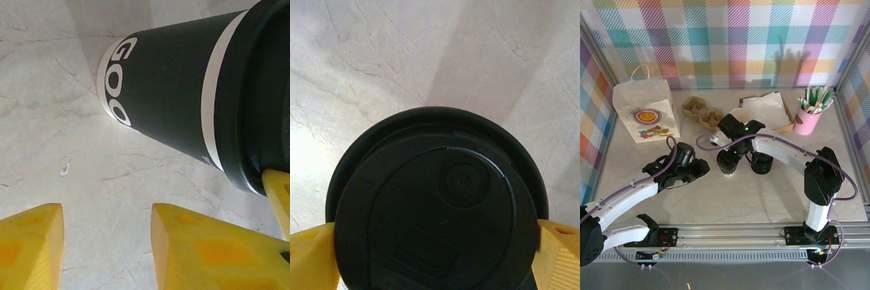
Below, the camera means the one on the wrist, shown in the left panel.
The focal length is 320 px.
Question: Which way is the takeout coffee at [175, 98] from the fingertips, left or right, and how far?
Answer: Right: 3.1 cm.

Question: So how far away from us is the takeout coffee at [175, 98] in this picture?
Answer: Approx. 14.3 cm.

